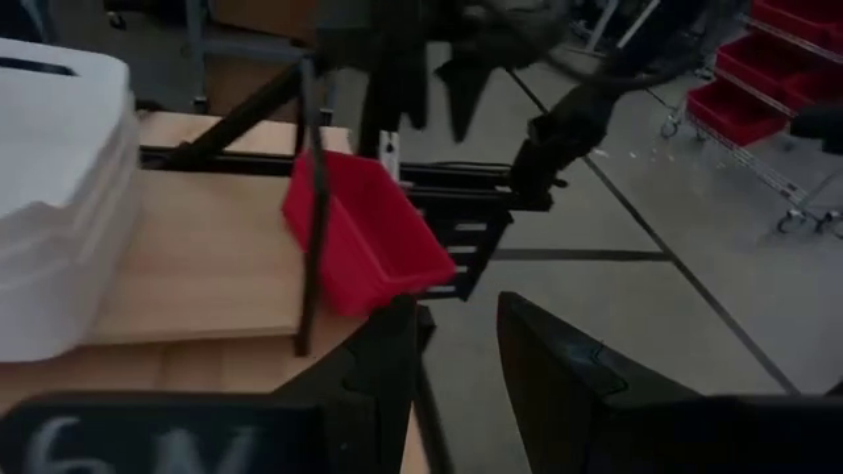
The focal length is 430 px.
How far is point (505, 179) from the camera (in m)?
0.636
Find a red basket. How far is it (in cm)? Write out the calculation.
Location: (725, 107)
Edges: (694, 89), (768, 135)
Size in the image = √((768 - 694)² + (135 - 89)²) = 87 px
Physical size ≈ 58.9 cm
Depth = focal length × physical size / size in the image = 430 × 58.9 / 87 = 291.1 cm
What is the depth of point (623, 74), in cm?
53.2
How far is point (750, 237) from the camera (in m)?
2.551
